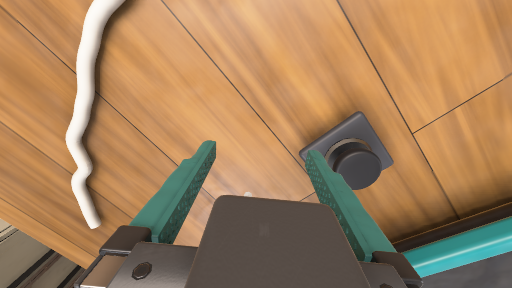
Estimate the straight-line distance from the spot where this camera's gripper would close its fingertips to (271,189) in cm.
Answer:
13.5

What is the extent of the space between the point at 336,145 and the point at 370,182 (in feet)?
0.181

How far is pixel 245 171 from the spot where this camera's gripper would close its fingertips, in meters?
0.114

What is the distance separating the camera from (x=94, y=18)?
19.4cm

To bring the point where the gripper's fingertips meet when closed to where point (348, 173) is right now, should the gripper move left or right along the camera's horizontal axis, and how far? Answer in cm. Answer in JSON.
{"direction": "right", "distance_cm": 9.9}

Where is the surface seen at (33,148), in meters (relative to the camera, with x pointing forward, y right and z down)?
(0.273, -0.324, 0.007)

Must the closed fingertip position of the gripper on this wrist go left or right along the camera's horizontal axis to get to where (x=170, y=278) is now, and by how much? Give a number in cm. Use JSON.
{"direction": "left", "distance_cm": 2.7}

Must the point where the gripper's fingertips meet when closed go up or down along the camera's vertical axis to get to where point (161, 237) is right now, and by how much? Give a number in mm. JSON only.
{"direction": "down", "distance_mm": 29}

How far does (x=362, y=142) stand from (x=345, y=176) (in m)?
0.047

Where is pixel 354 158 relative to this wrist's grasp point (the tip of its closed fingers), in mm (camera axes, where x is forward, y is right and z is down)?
(35, 102, 7)

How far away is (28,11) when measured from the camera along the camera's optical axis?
20.6 cm

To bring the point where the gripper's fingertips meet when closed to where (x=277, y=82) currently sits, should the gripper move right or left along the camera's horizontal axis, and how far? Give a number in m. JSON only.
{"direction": "right", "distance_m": 0.021}

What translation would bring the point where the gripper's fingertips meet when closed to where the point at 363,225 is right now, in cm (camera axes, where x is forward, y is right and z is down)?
(-8.2, 4.5, 2.9)

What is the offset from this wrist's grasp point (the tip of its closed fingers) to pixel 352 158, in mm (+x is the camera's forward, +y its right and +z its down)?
(35, 100, 7)

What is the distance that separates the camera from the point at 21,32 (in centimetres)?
21.5

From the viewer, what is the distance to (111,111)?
0.248 meters

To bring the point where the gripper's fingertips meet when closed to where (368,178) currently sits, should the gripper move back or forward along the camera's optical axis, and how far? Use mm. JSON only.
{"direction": "forward", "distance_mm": 44}

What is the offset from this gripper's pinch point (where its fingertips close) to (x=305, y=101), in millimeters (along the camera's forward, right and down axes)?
(66, 57, -62)

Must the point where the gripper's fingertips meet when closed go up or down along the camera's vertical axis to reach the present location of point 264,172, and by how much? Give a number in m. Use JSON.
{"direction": "down", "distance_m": 0.033}

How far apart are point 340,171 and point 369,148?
0.165ft
